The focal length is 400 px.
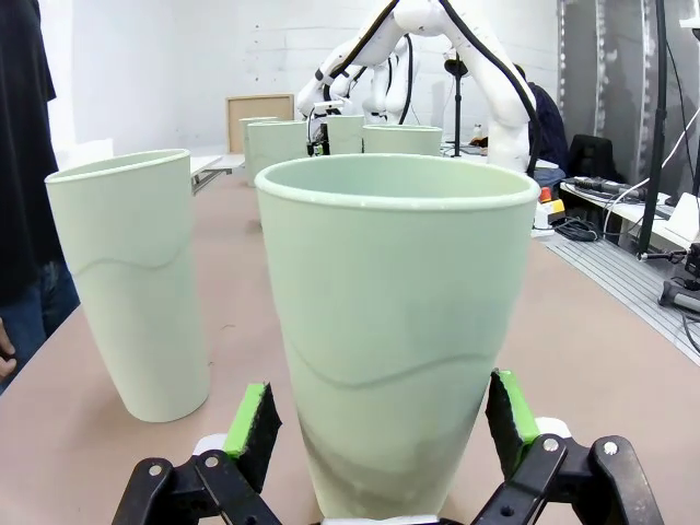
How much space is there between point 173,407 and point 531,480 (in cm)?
21.8

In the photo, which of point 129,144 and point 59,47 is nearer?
point 59,47

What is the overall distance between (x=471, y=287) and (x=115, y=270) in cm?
16.8

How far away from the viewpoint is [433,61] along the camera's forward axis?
3.000 m

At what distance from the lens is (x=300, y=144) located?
0.551 meters

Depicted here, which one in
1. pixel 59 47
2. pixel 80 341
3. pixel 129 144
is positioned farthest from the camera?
pixel 129 144

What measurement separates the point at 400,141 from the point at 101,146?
144.6cm

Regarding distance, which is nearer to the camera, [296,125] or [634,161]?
[296,125]

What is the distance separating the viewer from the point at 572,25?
3.073m

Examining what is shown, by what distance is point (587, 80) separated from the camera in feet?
10.087

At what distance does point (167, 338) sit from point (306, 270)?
151 mm

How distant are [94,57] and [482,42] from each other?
1.901m

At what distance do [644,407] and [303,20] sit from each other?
12.570 feet

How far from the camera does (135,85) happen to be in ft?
6.932

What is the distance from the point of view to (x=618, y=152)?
9.368ft

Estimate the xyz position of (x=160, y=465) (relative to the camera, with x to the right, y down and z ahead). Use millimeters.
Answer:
(-50, 50, 86)

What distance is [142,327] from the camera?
7.62 inches

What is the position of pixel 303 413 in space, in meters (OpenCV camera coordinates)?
(-0.017, 0.049, 0.130)

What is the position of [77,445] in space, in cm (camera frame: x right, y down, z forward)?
(-17.7, 11.1, 19.3)

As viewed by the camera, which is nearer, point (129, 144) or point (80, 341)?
point (80, 341)

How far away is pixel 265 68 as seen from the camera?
3.262m

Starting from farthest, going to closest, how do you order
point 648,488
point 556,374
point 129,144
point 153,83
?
point 153,83 > point 129,144 > point 556,374 > point 648,488

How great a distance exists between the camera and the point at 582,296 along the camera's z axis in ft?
1.268
